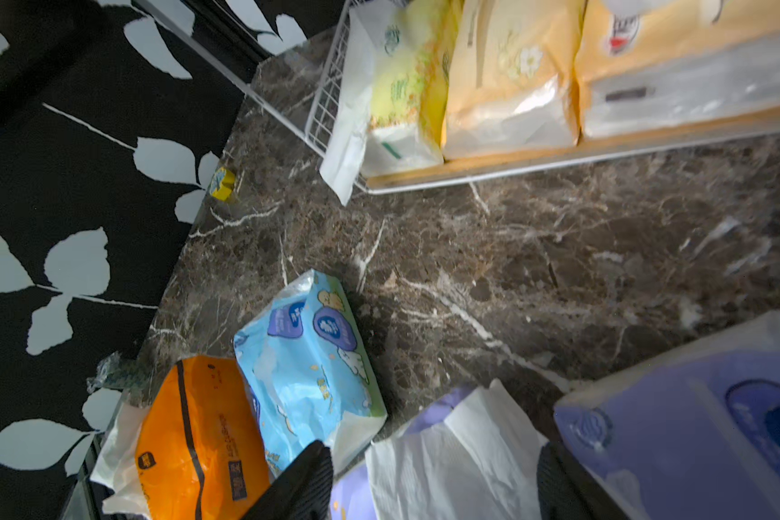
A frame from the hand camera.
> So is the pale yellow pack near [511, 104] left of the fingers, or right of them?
The pale yellow pack near [511, 104]? right.
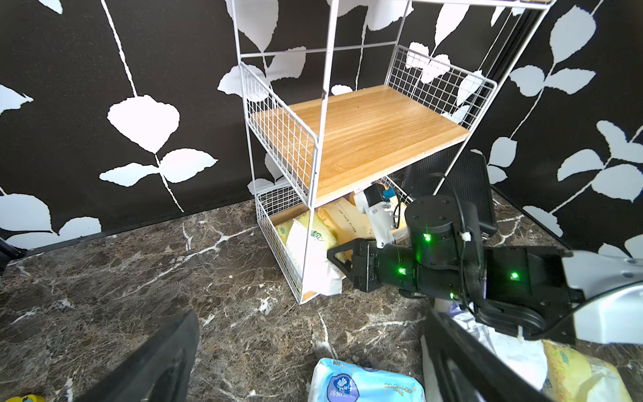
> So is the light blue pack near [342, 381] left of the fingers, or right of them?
The light blue pack near [342, 381]? right.
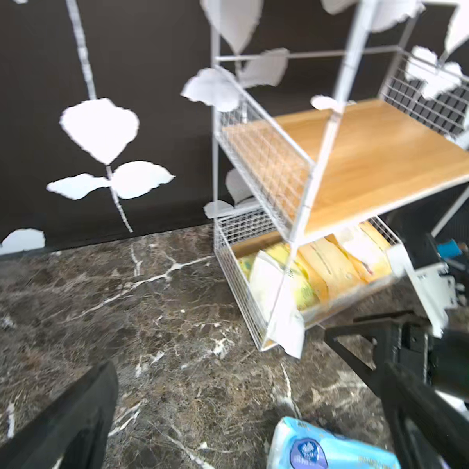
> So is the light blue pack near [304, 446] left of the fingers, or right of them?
The light blue pack near [304, 446]? right.
